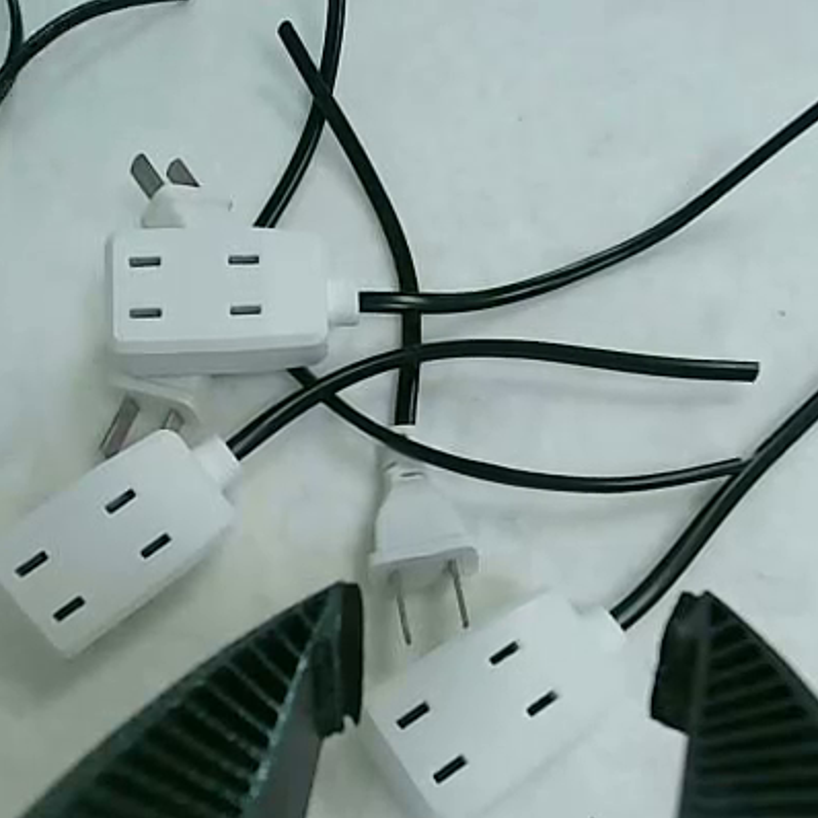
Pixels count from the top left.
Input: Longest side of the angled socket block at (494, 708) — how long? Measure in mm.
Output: 57 mm.
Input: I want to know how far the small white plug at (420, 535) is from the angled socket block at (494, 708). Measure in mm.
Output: 43 mm.
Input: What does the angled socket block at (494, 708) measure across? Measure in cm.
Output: 2.9 cm.
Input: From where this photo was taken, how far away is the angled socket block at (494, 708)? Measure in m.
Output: 0.179 m.
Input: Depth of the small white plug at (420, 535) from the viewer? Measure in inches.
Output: 8.0 in.
